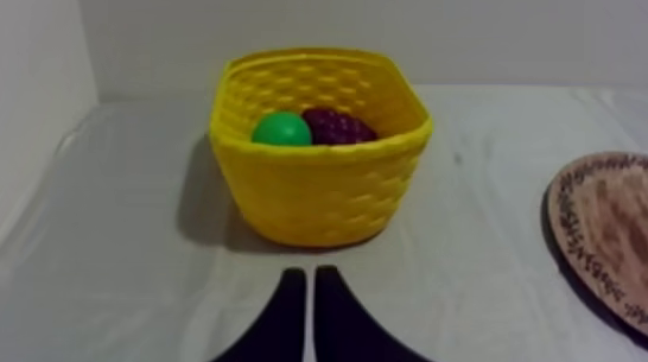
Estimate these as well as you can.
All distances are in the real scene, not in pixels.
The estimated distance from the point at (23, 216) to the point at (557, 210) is 23.0 inches.
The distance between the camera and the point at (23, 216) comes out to 17.8 inches.
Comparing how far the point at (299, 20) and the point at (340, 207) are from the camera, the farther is the point at (299, 20).
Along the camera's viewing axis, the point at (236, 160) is 13.7 inches out.
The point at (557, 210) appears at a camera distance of 16.4 inches.
